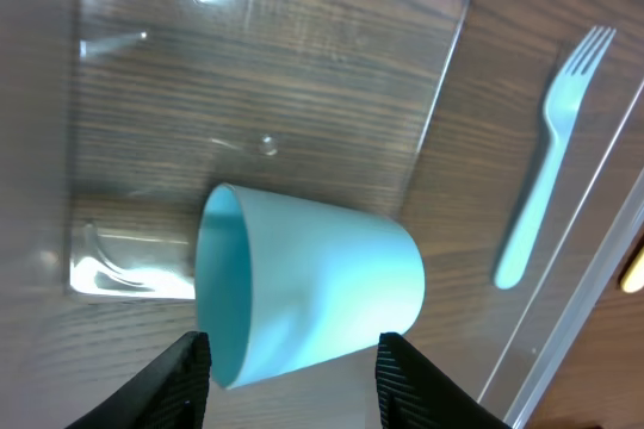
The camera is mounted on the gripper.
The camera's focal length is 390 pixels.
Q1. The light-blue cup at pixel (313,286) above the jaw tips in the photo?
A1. yes

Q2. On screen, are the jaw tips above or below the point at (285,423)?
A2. above

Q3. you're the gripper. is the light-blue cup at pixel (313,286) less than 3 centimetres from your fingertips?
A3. no

